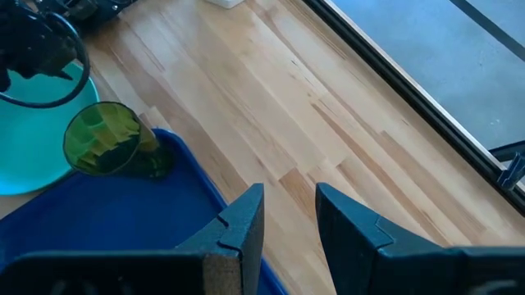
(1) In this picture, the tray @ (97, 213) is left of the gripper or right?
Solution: left
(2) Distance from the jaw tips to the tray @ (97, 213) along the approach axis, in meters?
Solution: 0.277
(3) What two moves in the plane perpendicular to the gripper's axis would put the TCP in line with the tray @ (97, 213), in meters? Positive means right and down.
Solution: (-0.292, 0.199)
